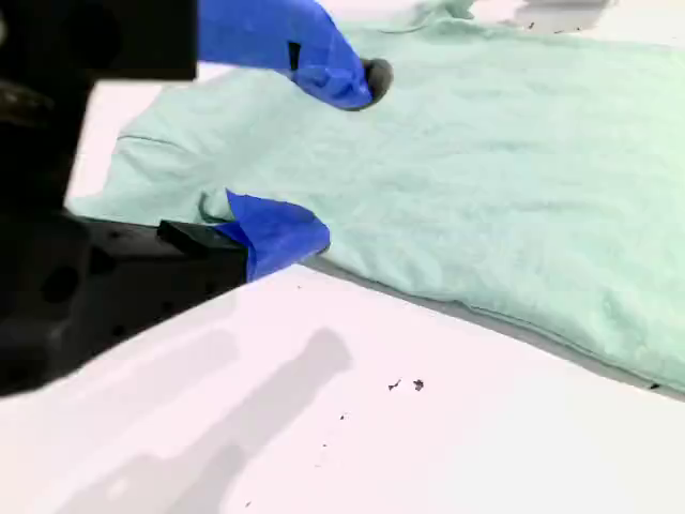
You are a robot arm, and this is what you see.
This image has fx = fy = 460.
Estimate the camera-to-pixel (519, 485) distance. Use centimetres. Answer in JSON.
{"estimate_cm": 11.1}
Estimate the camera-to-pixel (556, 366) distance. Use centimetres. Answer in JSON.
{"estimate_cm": 13.3}
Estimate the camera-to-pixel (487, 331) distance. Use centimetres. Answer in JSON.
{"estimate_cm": 14.2}
